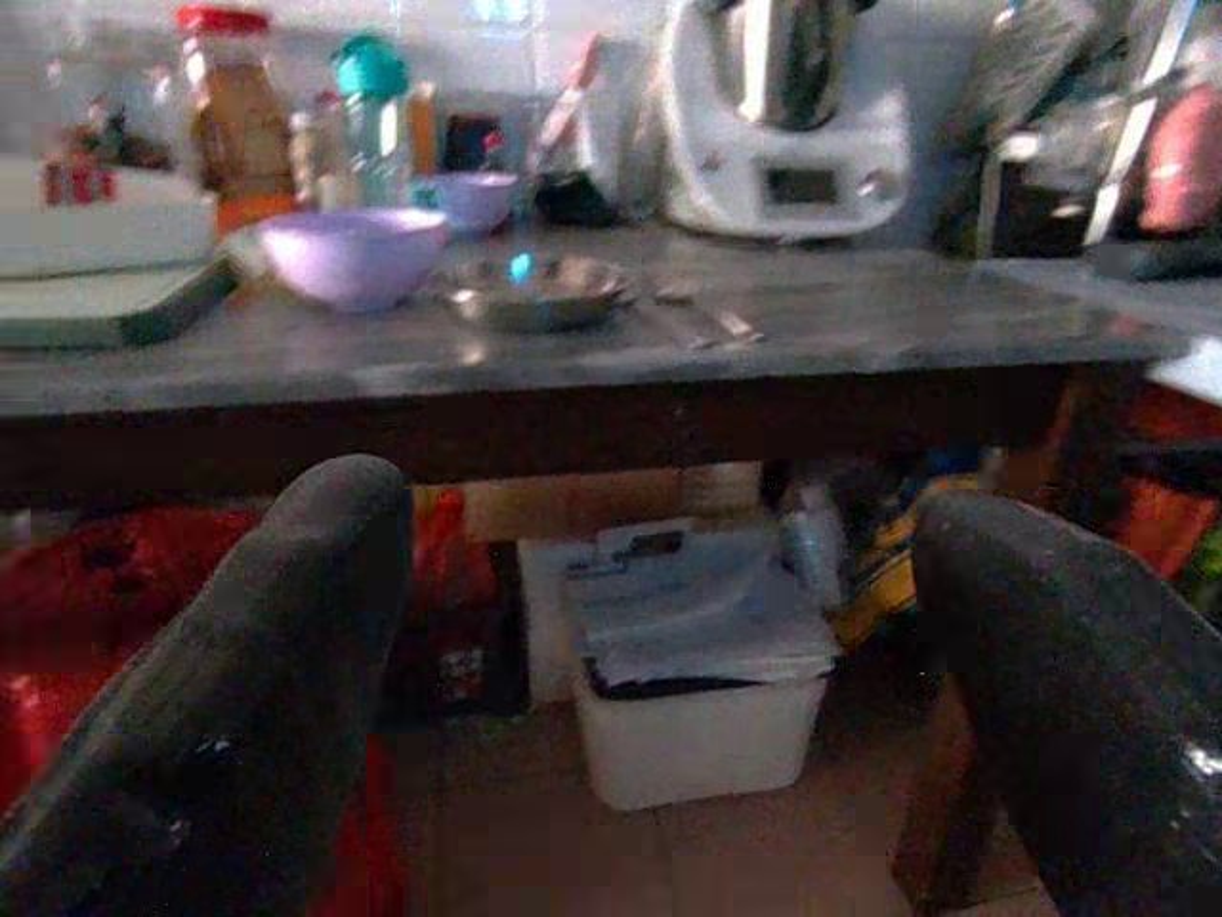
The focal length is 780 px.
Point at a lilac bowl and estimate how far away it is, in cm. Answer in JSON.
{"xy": [350, 258], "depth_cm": 57.9}
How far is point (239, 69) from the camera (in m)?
0.930
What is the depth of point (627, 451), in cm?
56.5
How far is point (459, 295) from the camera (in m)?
0.559
